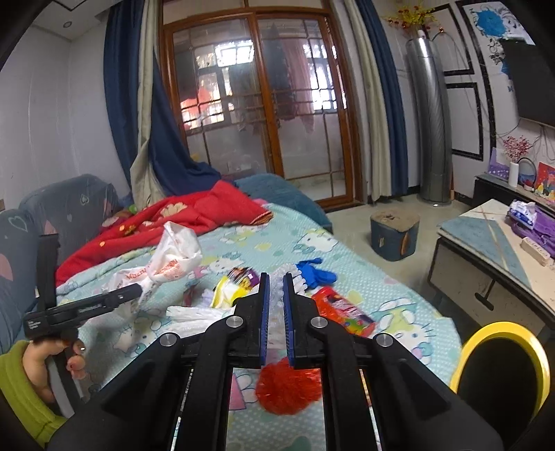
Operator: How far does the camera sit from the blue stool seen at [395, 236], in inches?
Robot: 43.2 in
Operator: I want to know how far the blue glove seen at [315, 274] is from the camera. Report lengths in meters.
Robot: 0.318 m
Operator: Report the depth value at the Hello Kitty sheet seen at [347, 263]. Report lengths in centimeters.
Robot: 36.0 cm
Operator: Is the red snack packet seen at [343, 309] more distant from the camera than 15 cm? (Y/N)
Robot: Y
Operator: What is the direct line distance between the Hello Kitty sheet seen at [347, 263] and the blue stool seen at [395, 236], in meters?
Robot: 0.933 m
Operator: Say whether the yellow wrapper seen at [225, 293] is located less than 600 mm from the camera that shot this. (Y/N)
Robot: Y
